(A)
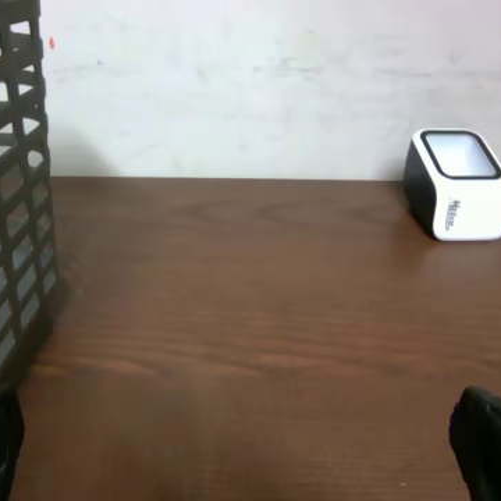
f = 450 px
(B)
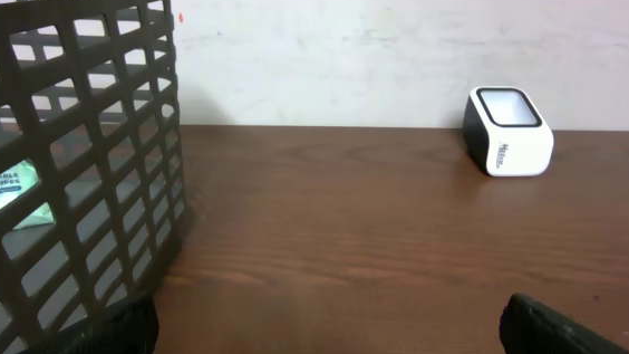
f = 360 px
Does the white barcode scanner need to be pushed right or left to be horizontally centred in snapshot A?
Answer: Left.
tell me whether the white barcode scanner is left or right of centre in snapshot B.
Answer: Right.
